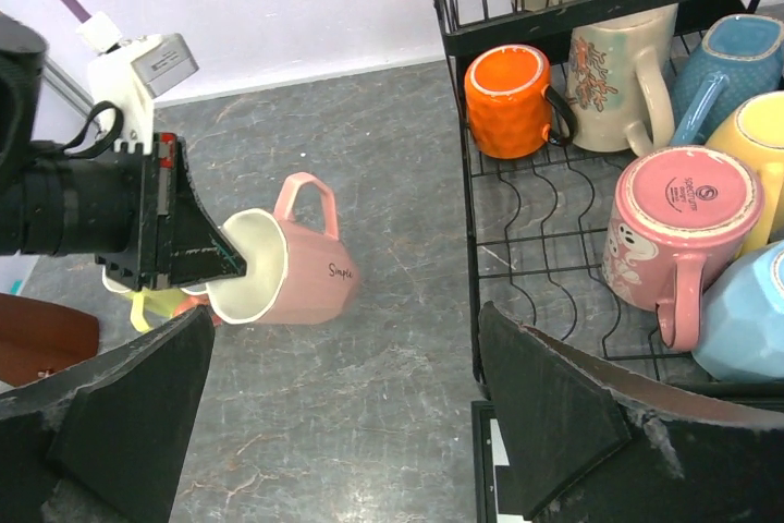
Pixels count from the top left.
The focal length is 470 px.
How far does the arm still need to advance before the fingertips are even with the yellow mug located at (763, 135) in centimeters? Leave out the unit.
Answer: 20.0
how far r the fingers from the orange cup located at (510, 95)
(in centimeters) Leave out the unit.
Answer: 38.1
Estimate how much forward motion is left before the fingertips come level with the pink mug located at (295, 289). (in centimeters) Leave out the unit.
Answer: 11.2
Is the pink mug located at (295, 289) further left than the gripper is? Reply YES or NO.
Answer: YES
